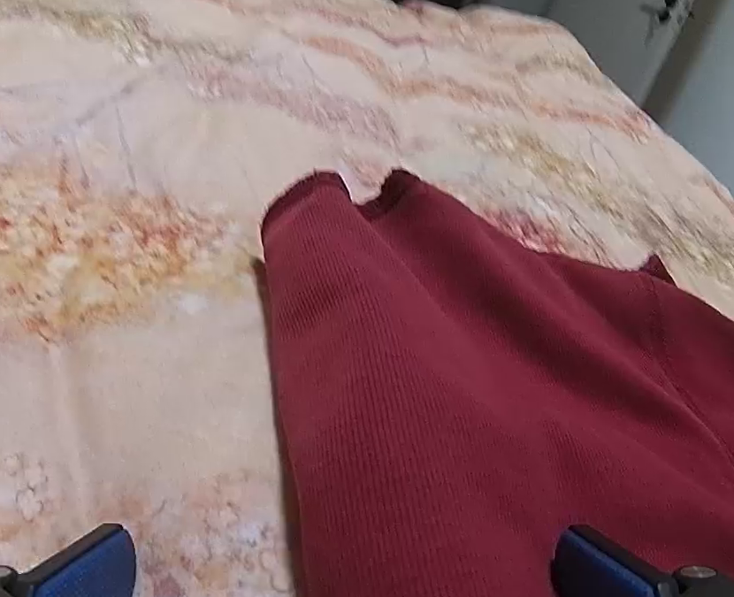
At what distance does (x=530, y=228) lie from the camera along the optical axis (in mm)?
404

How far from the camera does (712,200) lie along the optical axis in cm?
69.9

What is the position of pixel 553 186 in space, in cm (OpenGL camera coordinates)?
(14.8, 9.2, -50.7)

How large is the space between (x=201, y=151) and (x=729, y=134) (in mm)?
2339

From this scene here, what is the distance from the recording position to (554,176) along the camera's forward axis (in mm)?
532

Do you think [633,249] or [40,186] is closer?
[40,186]

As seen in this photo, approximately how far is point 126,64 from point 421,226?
29.6cm

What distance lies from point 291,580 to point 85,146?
0.797ft

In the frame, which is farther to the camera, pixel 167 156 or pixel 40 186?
pixel 167 156

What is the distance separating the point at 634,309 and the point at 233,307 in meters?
0.166

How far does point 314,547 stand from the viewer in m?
0.139

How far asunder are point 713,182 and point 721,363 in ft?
2.301

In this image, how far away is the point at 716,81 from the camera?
2.206 meters

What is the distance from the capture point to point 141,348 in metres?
0.191

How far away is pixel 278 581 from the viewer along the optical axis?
0.463 feet

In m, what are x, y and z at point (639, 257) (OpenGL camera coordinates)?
(0.200, 0.034, -0.455)

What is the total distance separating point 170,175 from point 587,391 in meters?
0.211

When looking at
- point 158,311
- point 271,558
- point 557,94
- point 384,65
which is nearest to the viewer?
point 271,558

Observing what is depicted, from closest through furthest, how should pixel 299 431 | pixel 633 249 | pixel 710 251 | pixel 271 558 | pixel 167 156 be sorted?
pixel 271 558, pixel 299 431, pixel 167 156, pixel 633 249, pixel 710 251

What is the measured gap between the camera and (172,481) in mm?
154

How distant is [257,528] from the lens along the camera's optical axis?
5.91 inches

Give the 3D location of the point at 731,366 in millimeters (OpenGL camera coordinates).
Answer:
(163, -26, -260)

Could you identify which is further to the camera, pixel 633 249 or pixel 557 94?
pixel 557 94
